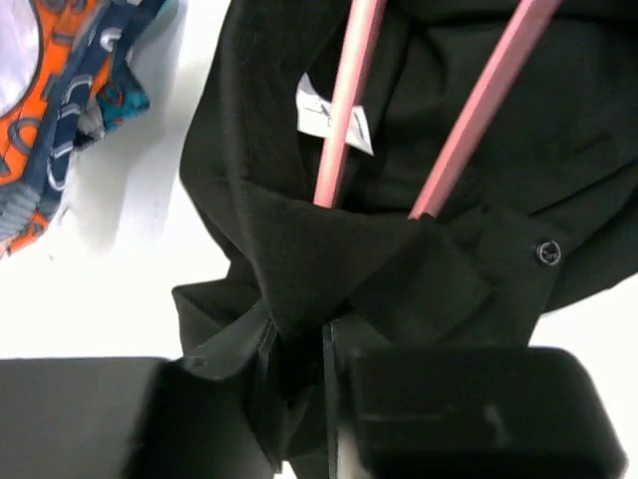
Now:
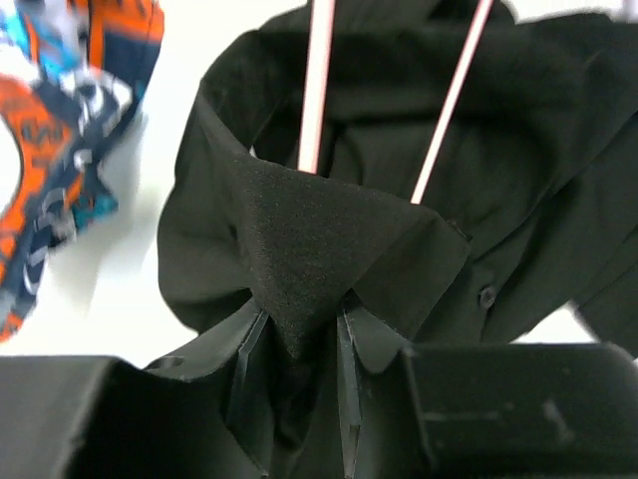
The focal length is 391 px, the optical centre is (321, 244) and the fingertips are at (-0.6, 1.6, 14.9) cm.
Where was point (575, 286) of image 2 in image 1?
out of view
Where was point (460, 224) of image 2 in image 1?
[552, 155]
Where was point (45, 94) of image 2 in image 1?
out of view
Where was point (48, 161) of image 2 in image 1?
[71, 38]
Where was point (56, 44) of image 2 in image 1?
out of view
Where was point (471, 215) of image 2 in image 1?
[571, 142]
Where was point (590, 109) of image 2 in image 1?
out of view
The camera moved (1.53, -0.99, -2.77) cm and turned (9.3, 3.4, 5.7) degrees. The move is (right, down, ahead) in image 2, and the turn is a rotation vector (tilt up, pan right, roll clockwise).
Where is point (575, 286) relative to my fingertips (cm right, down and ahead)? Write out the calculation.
Same point in image 1: out of view, so can't triangulate
Estimated depth ≈ 22.0 cm
Right of the camera ≈ 14.5 cm
Down from the camera ≈ 2.4 cm
Offset = (right, down, depth) - fingertips = (14.5, 2.4, 22.0) - (-0.6, 1.6, 14.9) = (15.1, 0.8, 7.1) cm
Between the fingers? no
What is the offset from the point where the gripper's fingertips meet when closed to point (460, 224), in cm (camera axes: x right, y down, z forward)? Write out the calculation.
Same point in image 1: (552, 155)
Lens distortion: small
Corrected for the turn = (552, 155) rotated by (-9.3, -3.4, -5.7) degrees = (510, 202)
Disparity in x = 510 - 460 = 50 px
Pixels from centre = 510 - 321 = 189 px
Depth = (focal length × move right - pixels from centre × move ahead) / disparity = (391 × 1.53 - 189 × (-2.77)) / 50 = (598.23 - (-523.53)) / 50 = 1121.76 / 50 = 22.4 cm
Right of the camera = (x - centre x) × depth / focal length = (460 - 321) × 22.4 / 391 = 8.0 cm
Down from the camera = (y - centre y) × depth / focal length = (224 - 244) × 22.4 / 391 = -1.1 cm
Offset = (right, down, depth) - fingertips = (8.0, -1.1, 22.4) - (-0.6, 1.6, 14.9) = (8.6, -2.7, 7.5) cm
Between the fingers? no
